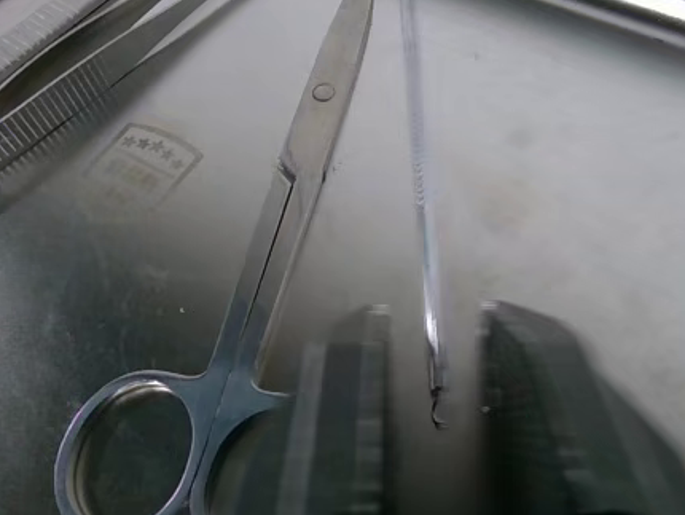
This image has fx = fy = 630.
Point <558, 440> further away than the thin probe located at <418, 165>? No
Which is farther out, point <276, 275> or point <367, 348>? point <276, 275>
Tell me the distance from the camera to point <67, 83>. In millimeters, please. Roughly is fine. 140
Straight-line distance, point <383, 104> to point <669, 208>, in millimeters? Roughly is fine. 59
Between the thin probe located at <418, 165> and point <67, 83>, what's the distance, in millimeters? Roughly is fine. 79
Could you estimate how far point <346, 163> is from the camera, in millimeters? Roughly is fine. 123
